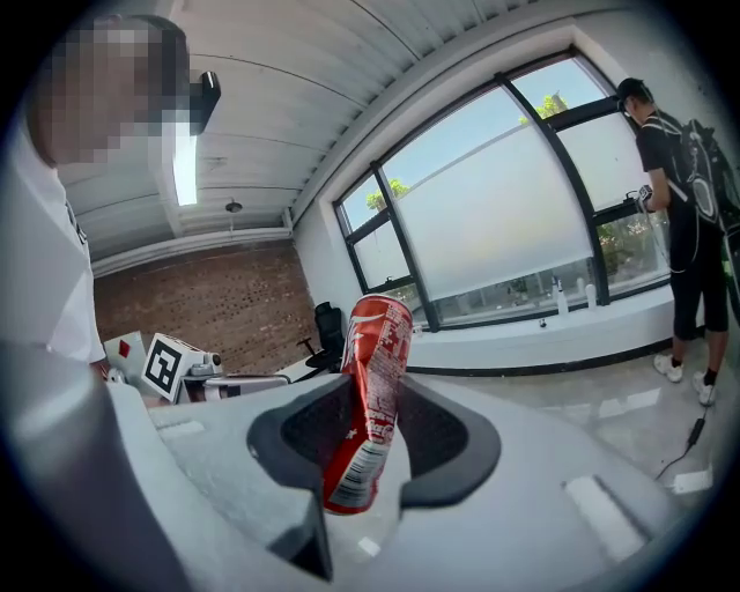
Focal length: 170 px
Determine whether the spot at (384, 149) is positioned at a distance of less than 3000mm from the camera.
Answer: yes
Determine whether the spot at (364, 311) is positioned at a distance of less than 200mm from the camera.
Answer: yes
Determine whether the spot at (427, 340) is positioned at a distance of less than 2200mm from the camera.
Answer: yes
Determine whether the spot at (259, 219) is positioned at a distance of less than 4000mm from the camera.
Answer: yes
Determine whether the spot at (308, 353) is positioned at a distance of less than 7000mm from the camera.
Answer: yes
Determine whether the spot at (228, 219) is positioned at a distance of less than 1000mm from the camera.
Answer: no
